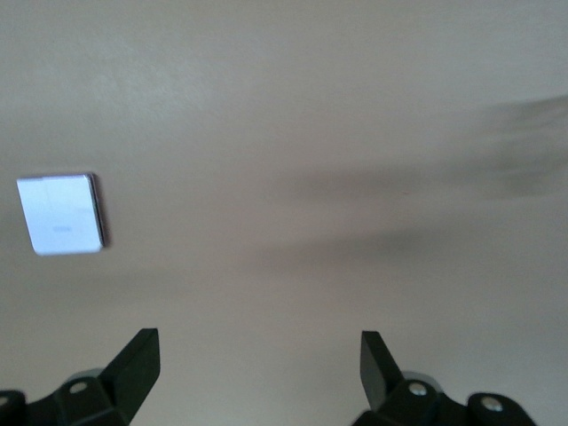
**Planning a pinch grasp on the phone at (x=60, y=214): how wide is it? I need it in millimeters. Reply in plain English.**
The width of the phone at (x=60, y=214) is 82mm.

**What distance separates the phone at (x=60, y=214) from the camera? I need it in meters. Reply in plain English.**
Measured from the camera, the phone at (x=60, y=214) is 0.377m away.

